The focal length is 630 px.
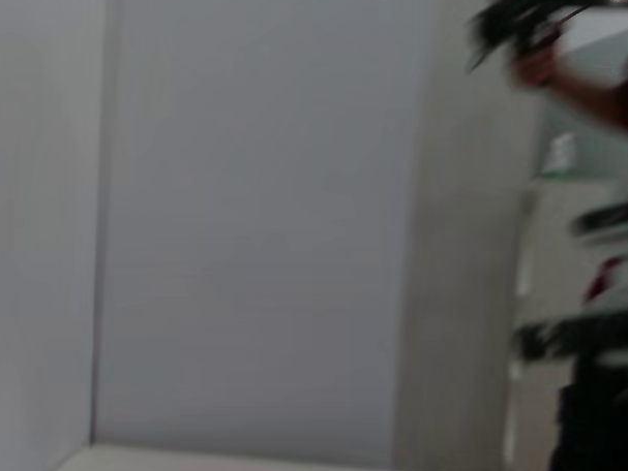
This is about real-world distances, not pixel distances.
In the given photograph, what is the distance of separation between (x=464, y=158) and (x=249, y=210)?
2.591 ft

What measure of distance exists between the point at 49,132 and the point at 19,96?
6.6cm

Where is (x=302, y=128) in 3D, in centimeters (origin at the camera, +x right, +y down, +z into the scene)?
(-1.5, -13.8, 81.0)

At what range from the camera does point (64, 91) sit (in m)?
0.717

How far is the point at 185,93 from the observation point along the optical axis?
802mm

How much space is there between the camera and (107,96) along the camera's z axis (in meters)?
0.800

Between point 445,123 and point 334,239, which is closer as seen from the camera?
point 334,239

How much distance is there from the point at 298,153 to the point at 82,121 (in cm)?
26.7

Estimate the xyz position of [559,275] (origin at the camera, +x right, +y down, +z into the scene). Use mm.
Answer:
(615, 100, 1603)

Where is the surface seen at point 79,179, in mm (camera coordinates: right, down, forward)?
(-286, -69, 771)

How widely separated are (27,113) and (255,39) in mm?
292

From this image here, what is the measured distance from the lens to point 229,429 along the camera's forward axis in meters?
0.835

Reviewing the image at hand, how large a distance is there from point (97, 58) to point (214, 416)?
1.589 ft

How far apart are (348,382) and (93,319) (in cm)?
34.7

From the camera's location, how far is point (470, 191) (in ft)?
4.786

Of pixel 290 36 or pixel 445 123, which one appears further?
pixel 445 123

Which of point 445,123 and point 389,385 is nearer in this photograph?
point 389,385

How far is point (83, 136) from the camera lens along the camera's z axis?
2.527 feet

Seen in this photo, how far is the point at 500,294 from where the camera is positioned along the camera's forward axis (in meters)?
1.444

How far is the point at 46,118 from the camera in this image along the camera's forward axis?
68.4 cm

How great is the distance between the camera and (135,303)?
2.711 ft
